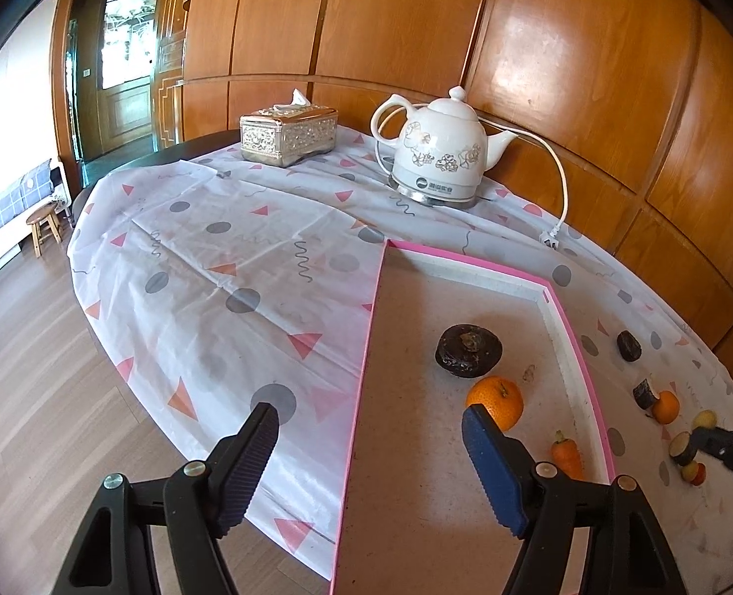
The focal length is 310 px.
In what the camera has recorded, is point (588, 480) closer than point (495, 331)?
Yes

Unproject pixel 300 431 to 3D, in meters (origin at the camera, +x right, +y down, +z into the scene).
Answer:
(-0.041, 0.081, 0.171)

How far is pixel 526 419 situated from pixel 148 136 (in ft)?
13.466

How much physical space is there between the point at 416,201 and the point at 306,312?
300 millimetres

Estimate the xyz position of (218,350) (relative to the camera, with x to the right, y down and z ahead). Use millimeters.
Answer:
(-108, 37, 203)

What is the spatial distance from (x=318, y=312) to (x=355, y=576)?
0.194 m

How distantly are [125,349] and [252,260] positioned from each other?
0.151 metres

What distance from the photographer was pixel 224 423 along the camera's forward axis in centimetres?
17.4

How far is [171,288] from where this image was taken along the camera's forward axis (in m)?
0.241

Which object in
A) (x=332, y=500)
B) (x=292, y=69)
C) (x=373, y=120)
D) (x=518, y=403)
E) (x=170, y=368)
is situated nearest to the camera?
(x=332, y=500)

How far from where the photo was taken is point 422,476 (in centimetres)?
15.7

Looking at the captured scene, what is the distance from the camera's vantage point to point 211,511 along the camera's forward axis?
0.054 m

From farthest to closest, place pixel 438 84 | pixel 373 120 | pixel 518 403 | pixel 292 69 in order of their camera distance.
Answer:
pixel 292 69
pixel 438 84
pixel 373 120
pixel 518 403

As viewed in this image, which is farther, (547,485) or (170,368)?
(170,368)

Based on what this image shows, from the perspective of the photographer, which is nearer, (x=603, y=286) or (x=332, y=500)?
(x=332, y=500)

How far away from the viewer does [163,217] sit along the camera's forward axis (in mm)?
334

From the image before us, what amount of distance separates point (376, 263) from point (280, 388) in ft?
0.557

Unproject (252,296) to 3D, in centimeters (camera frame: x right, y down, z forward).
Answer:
(-9.7, -0.2, 24.8)

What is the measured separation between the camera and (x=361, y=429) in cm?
17.5

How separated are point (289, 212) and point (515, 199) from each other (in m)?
0.393

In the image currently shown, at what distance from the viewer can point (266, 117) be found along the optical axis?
1.461ft

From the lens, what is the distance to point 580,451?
173mm

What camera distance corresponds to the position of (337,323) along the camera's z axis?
24.2cm
